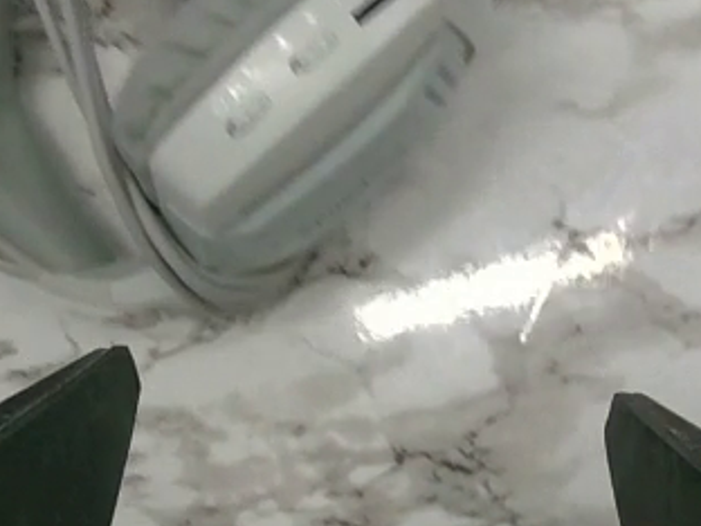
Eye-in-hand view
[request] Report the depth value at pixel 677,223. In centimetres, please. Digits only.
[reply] 27.4
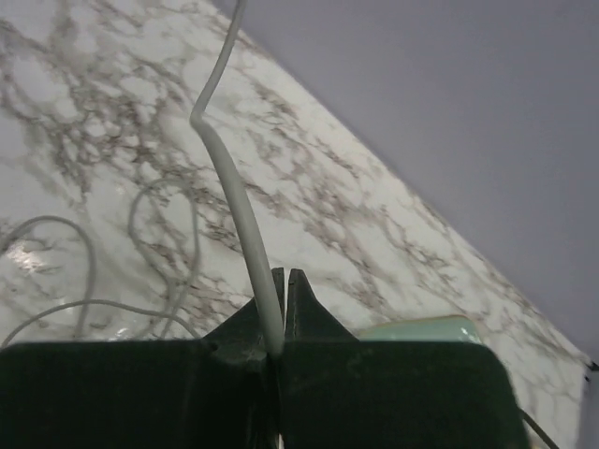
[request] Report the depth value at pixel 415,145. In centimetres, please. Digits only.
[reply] 62.1
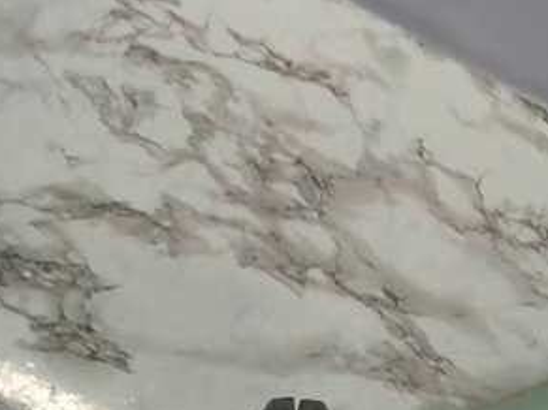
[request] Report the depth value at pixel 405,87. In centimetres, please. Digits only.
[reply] 57.0
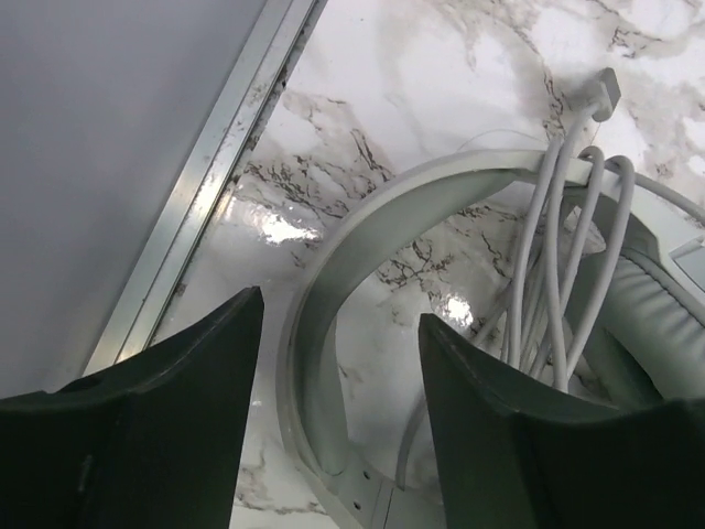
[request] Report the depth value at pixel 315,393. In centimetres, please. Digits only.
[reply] 17.9
